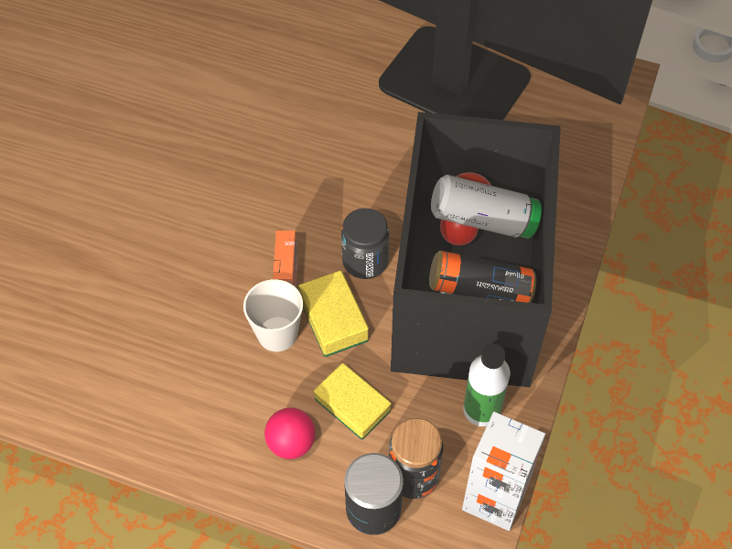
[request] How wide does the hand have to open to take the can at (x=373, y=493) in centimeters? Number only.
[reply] 7
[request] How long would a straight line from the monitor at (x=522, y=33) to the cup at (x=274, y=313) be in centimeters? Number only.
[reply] 57
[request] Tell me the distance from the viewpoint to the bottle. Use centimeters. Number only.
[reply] 144
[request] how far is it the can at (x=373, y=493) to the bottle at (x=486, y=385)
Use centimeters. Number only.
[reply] 20
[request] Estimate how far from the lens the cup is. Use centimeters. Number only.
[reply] 163
